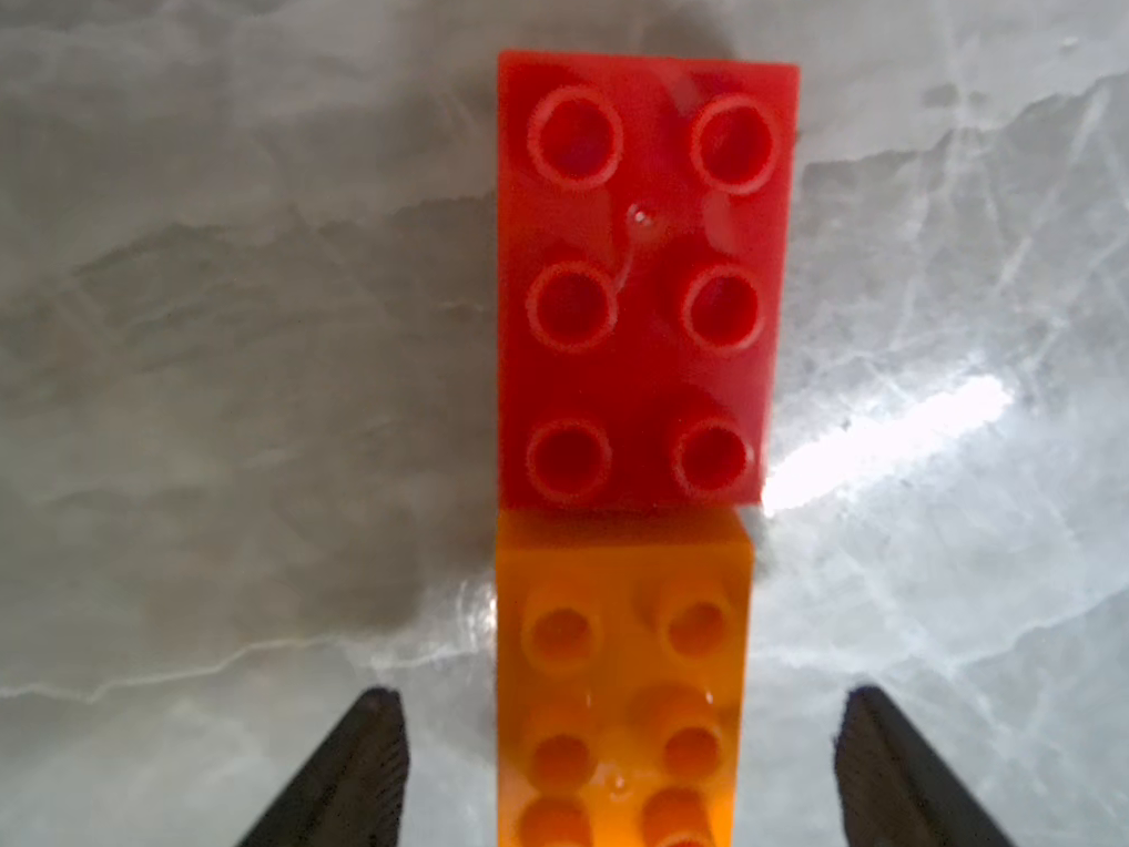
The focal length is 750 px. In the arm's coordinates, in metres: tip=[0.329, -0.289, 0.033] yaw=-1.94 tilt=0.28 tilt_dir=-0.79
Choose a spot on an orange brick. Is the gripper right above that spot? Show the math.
Orange brick: pixel (619, 730)
Spot straight below the gripper: (619, 739)
Gap right in the image ≈ 0.001 m
Gap up in the image ≈ 0.001 m
Image right, in the arm's axes = (cos(yaw), sin(yaw)) = (cos(-1.94), sin(-1.94)) = (-0.361, -0.933)
Image up, in the arm's axes = (-sin(yaw), cos(yaw)) = (0.933, -0.361)
Move = gap right × image right + gap up × image up = 0.001 × (-0.361, -0.933) + 0.001 × (0.933, -0.361) = (0.001, -0.001) m
Goal = tip + move = (0.329, -0.289) + (0.001, -0.001) = (0.330, -0.290) m
Distance to move = √(0.001² + (-0.001)²) = 0.001 m
Lined up (within 0.02 m)? 0.001 < 0.02, so yes
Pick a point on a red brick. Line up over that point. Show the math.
Red brick: pixel (650, 279)
Spot straight below the gripper: (619, 739)
Gap right in the image ≈ 0.003 m
Gap up in the image ≈ 0.056 m
Image right, in the arm's axes = (cos(yaw), sin(yaw)) = (cos(-1.94), sin(-1.94)) = (-0.361, -0.933)
Image up, in the arm's axes = (-sin(yaw), cos(yaw)) = (0.933, -0.361)
Move = gap right × image right + gap up × image up = 0.003 × (-0.361, -0.933) + 0.056 × (0.933, -0.361) = (0.051, -0.023) m
Goal = tip + move = (0.329, -0.289) + (0.051, -0.023) = (0.380, -0.312) m
Distance to move = √(0.051² + (-0.023)²) = 0.056 m
Lined up before moving (within 0.02 m)? 0.056 ≥ 0.02, so no
